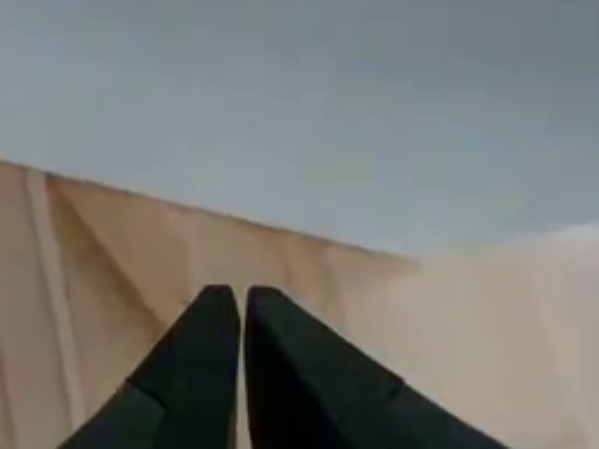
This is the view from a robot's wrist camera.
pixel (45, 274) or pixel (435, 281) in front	pixel (45, 274)
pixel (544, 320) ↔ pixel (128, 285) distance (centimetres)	17
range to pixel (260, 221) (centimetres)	28
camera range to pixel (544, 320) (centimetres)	32
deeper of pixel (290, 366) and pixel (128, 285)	pixel (128, 285)
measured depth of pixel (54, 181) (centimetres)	25
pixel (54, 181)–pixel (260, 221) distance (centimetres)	8
